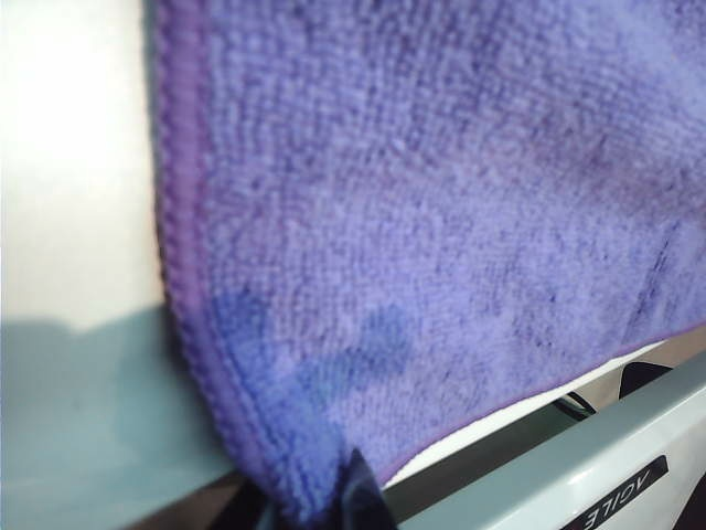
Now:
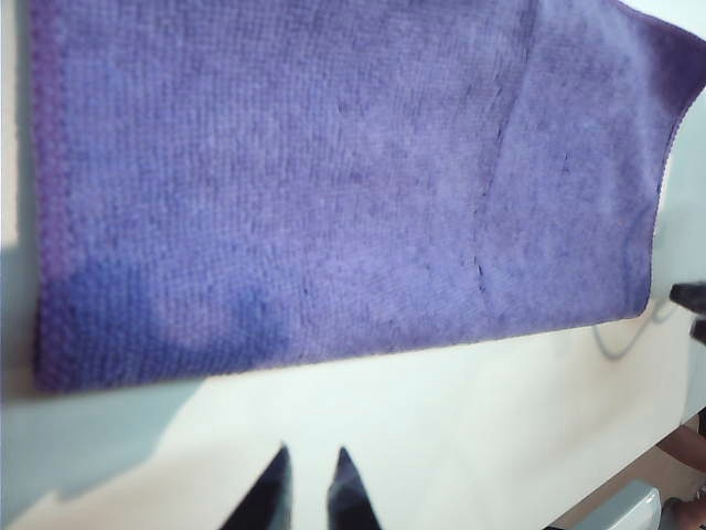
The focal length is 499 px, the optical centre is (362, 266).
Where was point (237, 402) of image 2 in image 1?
out of view
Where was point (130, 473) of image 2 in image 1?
out of view
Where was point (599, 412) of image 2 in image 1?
out of view
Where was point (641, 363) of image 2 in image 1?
out of view
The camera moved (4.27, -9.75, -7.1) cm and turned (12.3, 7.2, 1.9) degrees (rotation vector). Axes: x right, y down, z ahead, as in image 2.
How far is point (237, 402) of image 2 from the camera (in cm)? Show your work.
Match in image 1: out of view, so can't triangulate
Estimated depth ~ 15.2 cm
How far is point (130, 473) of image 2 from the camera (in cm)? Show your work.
Match in image 1: out of view, so can't triangulate
Estimated depth ~ 13.5 cm
